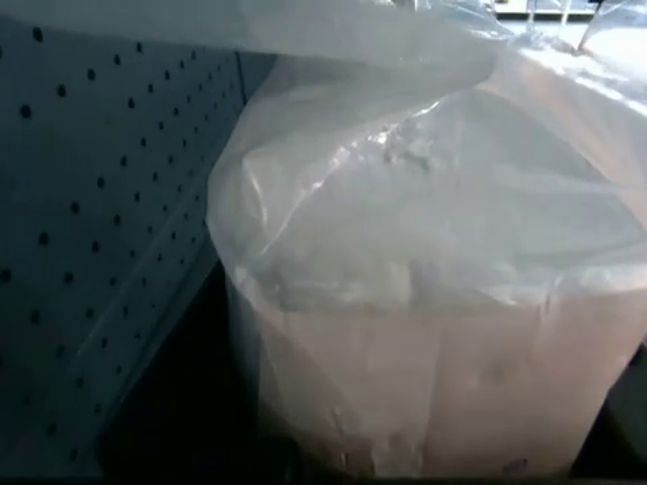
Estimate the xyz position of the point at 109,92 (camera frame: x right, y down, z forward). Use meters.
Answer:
(-0.122, -0.086, 0.261)

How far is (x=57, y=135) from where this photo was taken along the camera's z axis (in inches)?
8.71

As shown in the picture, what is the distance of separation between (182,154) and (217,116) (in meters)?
0.079

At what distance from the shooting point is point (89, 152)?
0.243 metres

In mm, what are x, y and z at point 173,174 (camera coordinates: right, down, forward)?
(-109, -50, 329)

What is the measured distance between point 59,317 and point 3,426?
0.051 metres

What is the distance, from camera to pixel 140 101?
0.955 feet

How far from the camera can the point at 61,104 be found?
224mm

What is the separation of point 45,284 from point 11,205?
0.039 meters

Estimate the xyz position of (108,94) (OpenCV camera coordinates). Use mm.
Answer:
(-122, -84, 260)

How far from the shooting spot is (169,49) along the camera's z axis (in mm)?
329

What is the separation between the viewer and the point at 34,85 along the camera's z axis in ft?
0.685

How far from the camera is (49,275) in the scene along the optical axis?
0.214 meters

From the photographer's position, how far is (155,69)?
30.9 cm

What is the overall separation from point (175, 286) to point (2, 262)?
0.141 m

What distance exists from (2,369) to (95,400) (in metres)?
0.062

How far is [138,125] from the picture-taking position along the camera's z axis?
287 mm

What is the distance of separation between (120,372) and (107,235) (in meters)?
0.080
